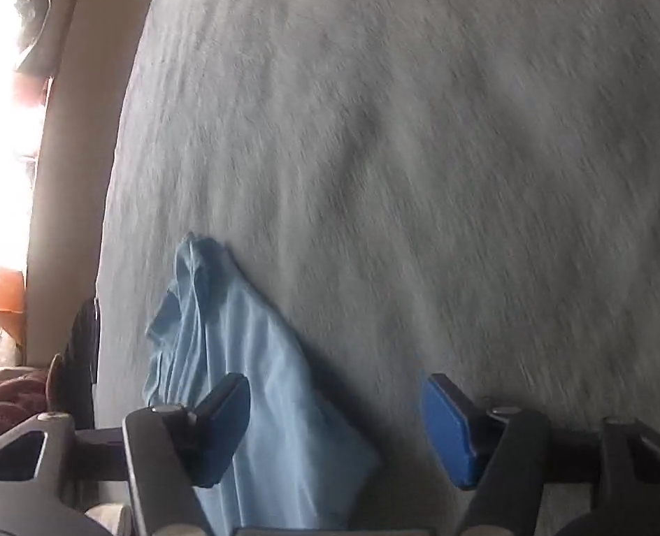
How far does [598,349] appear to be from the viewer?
0.398 ft

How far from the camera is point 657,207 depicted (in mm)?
110

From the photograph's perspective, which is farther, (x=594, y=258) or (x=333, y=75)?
(x=333, y=75)

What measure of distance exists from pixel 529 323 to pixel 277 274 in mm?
161

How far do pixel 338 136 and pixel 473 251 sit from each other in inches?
4.13

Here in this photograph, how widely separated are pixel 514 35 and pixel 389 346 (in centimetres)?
12.1

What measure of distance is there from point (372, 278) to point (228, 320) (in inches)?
5.27

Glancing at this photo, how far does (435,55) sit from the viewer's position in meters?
0.19

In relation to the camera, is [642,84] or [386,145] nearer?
[642,84]

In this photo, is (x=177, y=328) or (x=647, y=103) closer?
(x=647, y=103)

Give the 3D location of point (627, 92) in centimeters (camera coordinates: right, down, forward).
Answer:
(8.0, -4.8, 11.9)

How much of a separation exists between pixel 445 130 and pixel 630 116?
0.240ft

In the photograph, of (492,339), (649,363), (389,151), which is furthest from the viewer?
(389,151)

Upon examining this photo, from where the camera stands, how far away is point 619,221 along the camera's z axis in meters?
0.12

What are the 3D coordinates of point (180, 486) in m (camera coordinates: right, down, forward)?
(-0.022, 0.032, 0.070)

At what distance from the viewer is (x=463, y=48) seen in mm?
174

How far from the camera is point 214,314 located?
33.5 centimetres

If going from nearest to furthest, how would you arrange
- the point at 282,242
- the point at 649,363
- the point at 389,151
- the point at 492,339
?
the point at 649,363, the point at 492,339, the point at 389,151, the point at 282,242

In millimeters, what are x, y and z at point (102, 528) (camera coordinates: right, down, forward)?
(-30, 33, 57)

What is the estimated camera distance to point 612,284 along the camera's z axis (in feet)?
0.39

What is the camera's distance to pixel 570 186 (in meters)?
0.13

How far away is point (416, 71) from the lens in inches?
7.74

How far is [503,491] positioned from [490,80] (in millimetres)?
138
